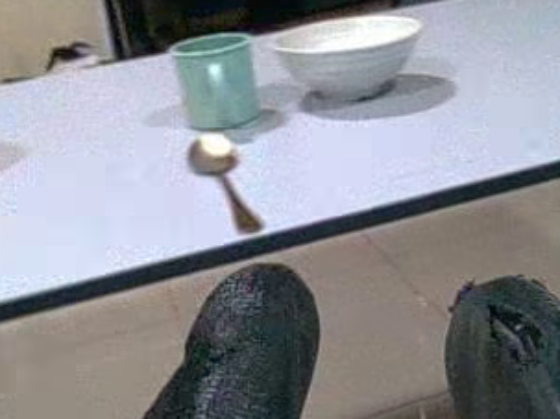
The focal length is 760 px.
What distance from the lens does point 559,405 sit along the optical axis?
2.61 inches

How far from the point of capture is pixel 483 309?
84 mm

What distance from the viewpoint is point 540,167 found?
55.6 cm

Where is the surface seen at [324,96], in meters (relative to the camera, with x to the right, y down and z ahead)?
(0.047, -0.117, 0.799)

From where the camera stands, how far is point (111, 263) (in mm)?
513

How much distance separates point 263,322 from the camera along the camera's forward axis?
0.081 metres

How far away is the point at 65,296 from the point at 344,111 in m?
0.357

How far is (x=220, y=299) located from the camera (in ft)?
0.283

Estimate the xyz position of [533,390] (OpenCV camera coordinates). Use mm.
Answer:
(24, 17, 70)

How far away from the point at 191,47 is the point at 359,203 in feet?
1.058

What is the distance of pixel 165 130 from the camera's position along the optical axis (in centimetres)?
77.5

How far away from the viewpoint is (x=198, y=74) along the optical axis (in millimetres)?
731

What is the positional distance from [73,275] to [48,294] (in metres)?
0.021

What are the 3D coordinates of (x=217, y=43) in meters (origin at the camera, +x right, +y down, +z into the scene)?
(-0.063, -0.169, 0.787)

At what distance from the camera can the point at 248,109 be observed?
0.750 meters

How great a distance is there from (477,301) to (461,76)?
75.4 cm

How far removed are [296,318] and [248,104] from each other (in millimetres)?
672
